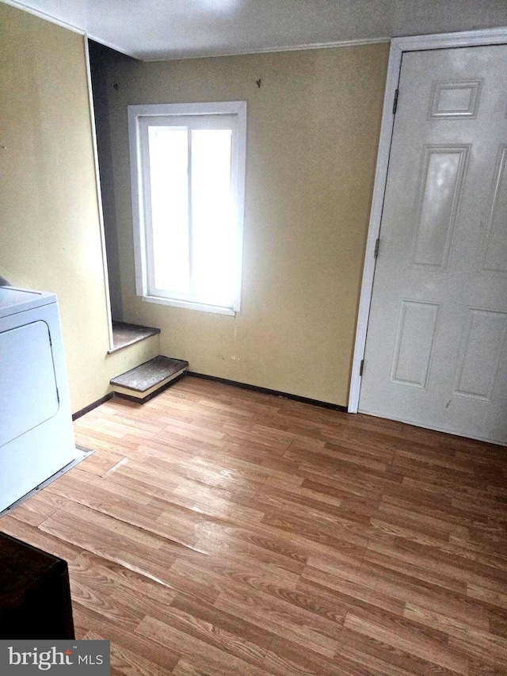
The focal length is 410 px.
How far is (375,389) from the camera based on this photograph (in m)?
2.82

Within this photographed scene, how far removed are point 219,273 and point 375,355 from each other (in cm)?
129

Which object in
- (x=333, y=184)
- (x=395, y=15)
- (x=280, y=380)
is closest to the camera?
(x=395, y=15)

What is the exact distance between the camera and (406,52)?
7.25 feet

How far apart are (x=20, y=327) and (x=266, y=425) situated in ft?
5.15

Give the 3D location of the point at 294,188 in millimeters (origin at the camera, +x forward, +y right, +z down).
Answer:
(2625, 264, -967)

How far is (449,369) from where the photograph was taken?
8.46ft

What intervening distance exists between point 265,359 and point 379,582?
1704mm

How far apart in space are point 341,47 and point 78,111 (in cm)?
155

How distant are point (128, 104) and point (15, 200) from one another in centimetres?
131

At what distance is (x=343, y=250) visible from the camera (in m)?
2.61

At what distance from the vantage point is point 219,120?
8.97 ft

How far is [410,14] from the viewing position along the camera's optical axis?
1.91 metres

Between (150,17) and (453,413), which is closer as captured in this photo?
(150,17)

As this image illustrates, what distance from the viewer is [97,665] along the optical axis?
111 centimetres

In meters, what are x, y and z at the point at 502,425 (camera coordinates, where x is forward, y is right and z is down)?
(2.53, 1.55, 0.54)

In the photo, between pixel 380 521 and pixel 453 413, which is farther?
pixel 453 413

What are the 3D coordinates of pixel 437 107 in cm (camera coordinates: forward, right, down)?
(223, 101, -127)

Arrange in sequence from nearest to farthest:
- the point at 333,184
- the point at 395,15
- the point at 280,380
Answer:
the point at 395,15, the point at 333,184, the point at 280,380

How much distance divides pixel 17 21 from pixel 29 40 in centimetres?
8

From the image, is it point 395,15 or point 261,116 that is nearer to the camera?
point 395,15

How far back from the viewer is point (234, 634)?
142cm

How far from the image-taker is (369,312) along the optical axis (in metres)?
2.67
